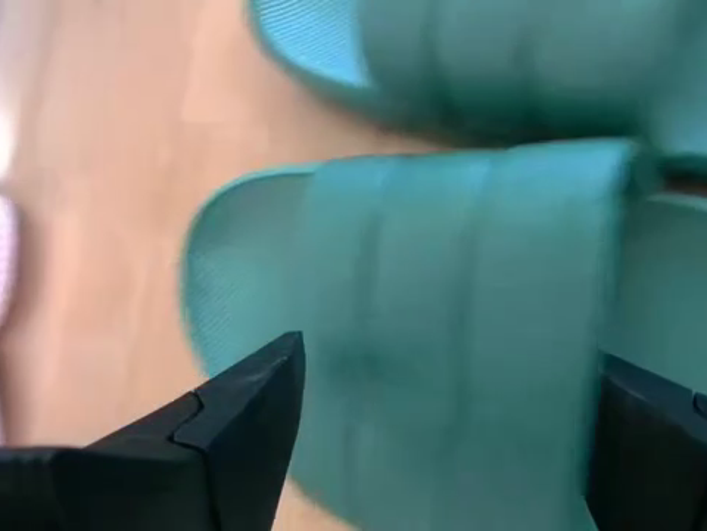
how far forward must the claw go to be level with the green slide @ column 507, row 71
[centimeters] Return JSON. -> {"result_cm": 1.9}
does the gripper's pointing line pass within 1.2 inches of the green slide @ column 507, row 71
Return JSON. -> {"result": false}
